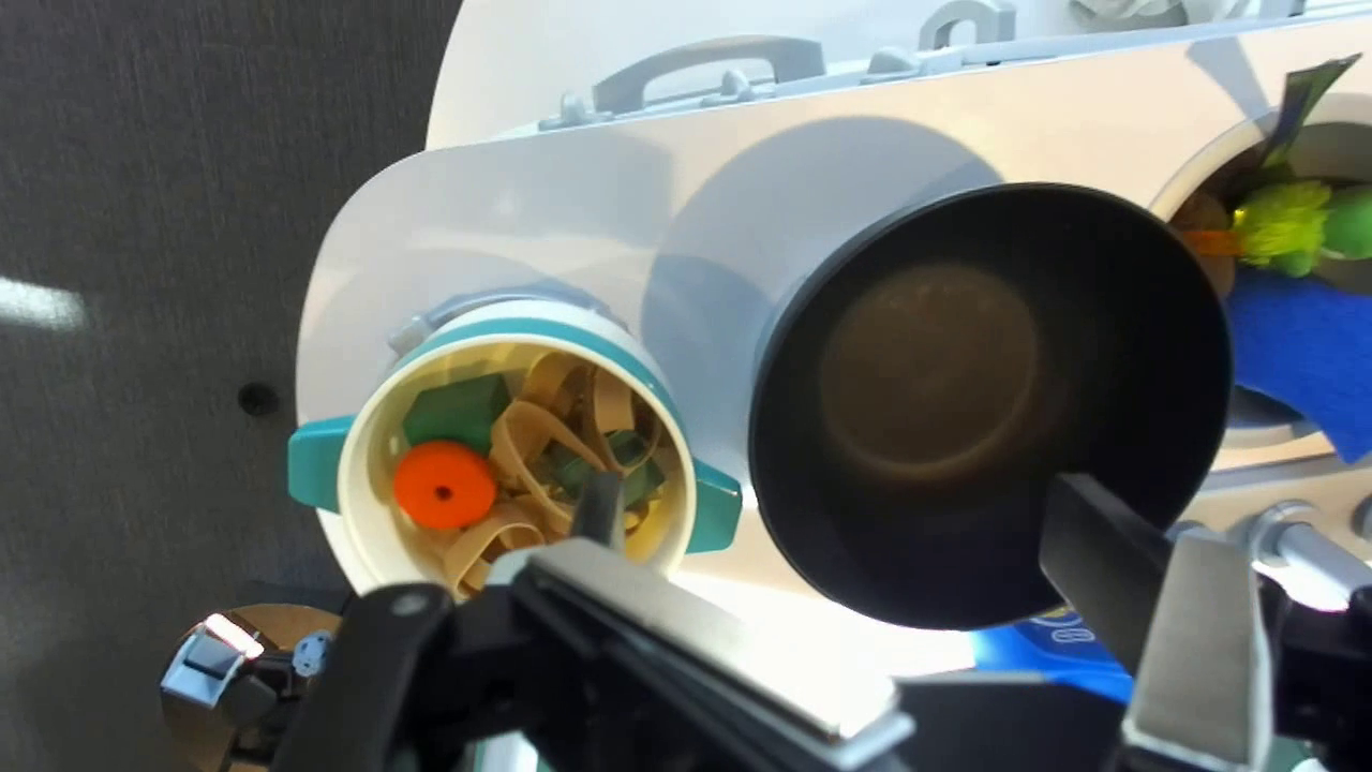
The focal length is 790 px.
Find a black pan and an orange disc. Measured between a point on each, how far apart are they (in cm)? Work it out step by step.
Black pan: at (993, 401), depth ≈ 33.2 cm
Orange disc: at (444, 473), depth ≈ 28.7 cm
Difference across the image ≈ 21.9 cm
Depth difference = 33.2 − 28.7 = 4.5 cm
Total distance = √(difference across the image² + depth difference²) = √(21.9² + 4.5²) = 22.4 cm
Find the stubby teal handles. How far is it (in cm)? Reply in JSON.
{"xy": [716, 507], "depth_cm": 28.7}
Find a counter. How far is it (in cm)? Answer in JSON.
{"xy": [493, 216], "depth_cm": 31.9}
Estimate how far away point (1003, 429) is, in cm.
33.4
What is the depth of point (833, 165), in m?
0.323
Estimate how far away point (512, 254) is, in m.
0.325
